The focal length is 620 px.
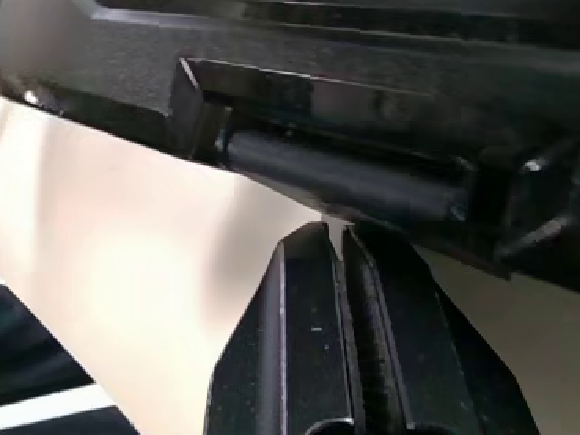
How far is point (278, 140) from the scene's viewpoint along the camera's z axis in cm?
7.2

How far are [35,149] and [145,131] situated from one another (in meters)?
0.095

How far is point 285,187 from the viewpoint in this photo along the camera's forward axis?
0.240 ft

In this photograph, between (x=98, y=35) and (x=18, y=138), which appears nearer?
(x=98, y=35)

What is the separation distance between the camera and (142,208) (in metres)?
0.131

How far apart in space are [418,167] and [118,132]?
4.5 centimetres

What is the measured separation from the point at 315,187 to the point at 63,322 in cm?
9.8

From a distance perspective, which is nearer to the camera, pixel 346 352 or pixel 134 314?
pixel 346 352

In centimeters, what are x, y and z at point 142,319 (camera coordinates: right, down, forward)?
(-3.0, 2.1, 12.7)

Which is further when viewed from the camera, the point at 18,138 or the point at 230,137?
the point at 18,138

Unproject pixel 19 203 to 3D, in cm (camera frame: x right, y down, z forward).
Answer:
(-7.3, -0.4, 16.4)

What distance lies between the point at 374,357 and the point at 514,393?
0.014 m

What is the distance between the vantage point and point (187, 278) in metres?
0.120

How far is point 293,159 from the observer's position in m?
0.070

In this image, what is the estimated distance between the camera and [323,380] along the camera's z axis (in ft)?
0.201

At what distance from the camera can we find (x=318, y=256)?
76 mm

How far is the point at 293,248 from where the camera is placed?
77 millimetres

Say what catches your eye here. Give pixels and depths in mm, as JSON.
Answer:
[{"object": "hinge bar", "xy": [338, 178], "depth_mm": 69}]
